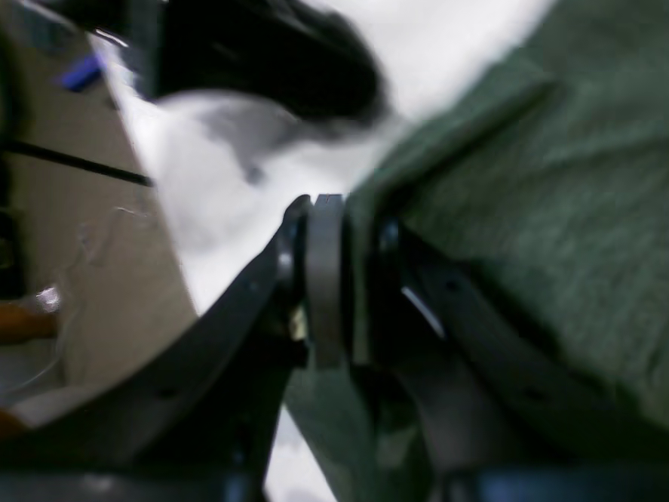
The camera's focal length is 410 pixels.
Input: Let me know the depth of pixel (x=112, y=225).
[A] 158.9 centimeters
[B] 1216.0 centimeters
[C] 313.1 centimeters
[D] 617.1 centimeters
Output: [A]
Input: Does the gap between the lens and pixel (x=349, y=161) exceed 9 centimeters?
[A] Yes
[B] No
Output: [A]
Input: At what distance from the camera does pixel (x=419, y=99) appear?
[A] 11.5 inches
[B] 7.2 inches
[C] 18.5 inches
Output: [B]
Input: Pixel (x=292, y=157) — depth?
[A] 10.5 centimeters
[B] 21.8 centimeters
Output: [B]
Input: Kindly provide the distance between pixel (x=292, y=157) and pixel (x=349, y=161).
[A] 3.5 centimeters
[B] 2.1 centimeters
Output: [A]
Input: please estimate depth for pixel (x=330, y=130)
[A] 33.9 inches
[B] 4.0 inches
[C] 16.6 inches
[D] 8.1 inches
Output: [D]
